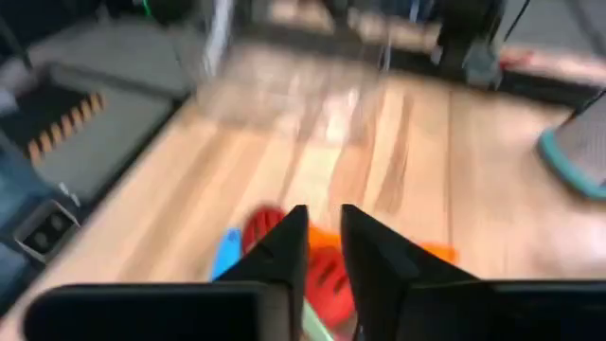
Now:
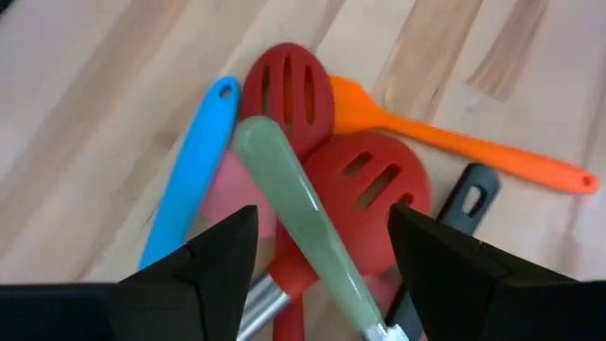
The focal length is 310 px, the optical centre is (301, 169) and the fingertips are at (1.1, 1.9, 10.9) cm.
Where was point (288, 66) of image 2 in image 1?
[267, 217]
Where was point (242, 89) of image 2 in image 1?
[242, 234]
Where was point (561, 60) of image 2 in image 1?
[423, 185]
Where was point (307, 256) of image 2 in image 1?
[301, 325]
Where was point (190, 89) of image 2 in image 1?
[211, 239]
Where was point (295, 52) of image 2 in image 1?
[270, 208]
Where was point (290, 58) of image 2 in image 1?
[267, 213]
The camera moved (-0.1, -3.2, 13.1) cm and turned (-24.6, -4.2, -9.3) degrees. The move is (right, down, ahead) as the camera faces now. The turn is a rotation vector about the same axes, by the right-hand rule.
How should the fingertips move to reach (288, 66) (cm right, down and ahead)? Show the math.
Same point in image 1: (267, 217)
Lens distortion: small, but the shift is too small to rely on once the turn is undone
Depth: about 18.0 cm
Right of the camera = (x - centre x) * depth / focal length = (288 - 301) * 18.0 / 310 = -0.8 cm
Down from the camera = (y - centre y) * depth / focal length = (66 - 169) * 18.0 / 310 = -6.0 cm
From the fingertips = (right, down, depth) - fingertips = (-0.8, -6.0, 18.0) - (1.1, 1.9, 10.9) = (-1.9, -7.9, 7.1) cm
If I closed now, would that point be between the fingertips? no
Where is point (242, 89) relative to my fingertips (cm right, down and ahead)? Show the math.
Same point in image 1: (242, 234)
Lens distortion: small
With the camera's turn undone = (242, 234) rotated by (24.6, 4.2, 9.3) degrees = (266, 91)
Parallax in x = 266 - 242 = 24 px
Pixels from centre = 266 - 301 = -35 px
Depth = (focal length * move right - pixels from centre * move ahead) / parallax = (310 * (-0.1) - (-35) * 13.1) / 24 = (-31 - (-458.5)) / 24 = 427.5 / 24 = 17.8 cm
Right of the camera = (x - centre x) * depth / focal length = (242 - 301) * 17.8 / 310 = -3.4 cm
Down from the camera = (y - centre y) * depth / focal length = (89 - 169) * 17.8 / 310 = -4.6 cm
From the fingertips = (right, down, depth) - fingertips = (-3.4, -4.6, 17.8) - (1.1, 1.9, 10.9) = (-4.5, -6.5, 6.9) cm
If I closed now, would that point be between the fingertips? no
